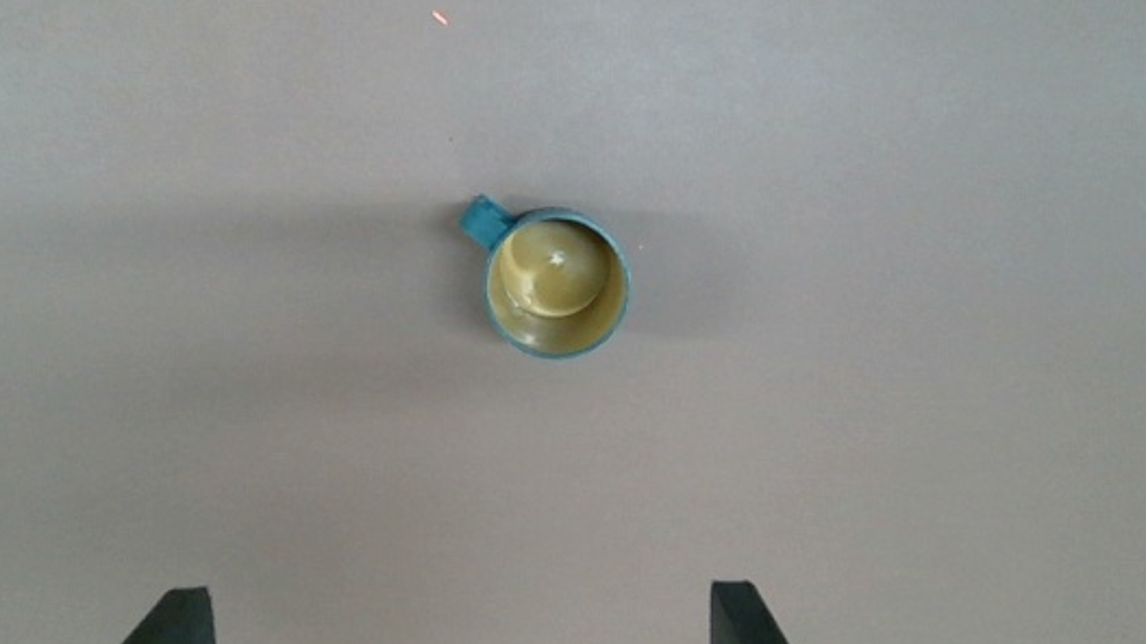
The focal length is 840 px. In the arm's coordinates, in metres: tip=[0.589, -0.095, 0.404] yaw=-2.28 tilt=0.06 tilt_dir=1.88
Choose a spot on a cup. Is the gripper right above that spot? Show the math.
Cup: at (553, 268)
Going straight down, the gripper lands at: (515, 283)
Error right in the image ≈ 0.025 m
Error up in the image ≈ 0.009 m
Image right, in the arm's axes = (cos(yaw), sin(yaw)) = (cos(-2.28), sin(-2.28)) = (-0.651, -0.759)
Image up, in the arm's axes = (-sin(yaw), cos(yaw)) = (0.759, -0.651)
Move = error right × image right + error up × image up = 0.025 × (-0.651, -0.759) + 0.009 × (0.759, -0.651) = (-0.009, -0.025) m
New position = tip + move = (0.589, -0.095) + (-0.009, -0.025) = (0.580, -0.120) m
Distance to move = √((-0.009)² + (-0.025)²) = 0.027 m
Lined up (within 0.02 m)? 0.027 ≥ 0.02, so no
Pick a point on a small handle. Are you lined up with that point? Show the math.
Small handle: at (486, 223)
Going straight down, the gripper lands at: (515, 283)
Error right in the image ≈ -0.017 m
Error up in the image ≈ 0.040 m
Image right, in the arm's axes = (cos(yaw), sin(yaw)) = (cos(-2.28), sin(-2.28)) = (-0.651, -0.759)
Image up, in the arm's axes = (-sin(yaw), cos(yaw)) = (0.759, -0.651)
Move = error right × image right + error up × image up = -0.017 × (-0.651, -0.759) + 0.040 × (0.759, -0.651) = (0.041, -0.013) m
New position = tip + move = (0.589, -0.095) + (0.041, -0.013) = (0.630, -0.108) m
Distance to move = √(0.041² + (-0.013)²) = 0.043 m
Lined up (within 0.02 m)? 0.043 ≥ 0.02, so no
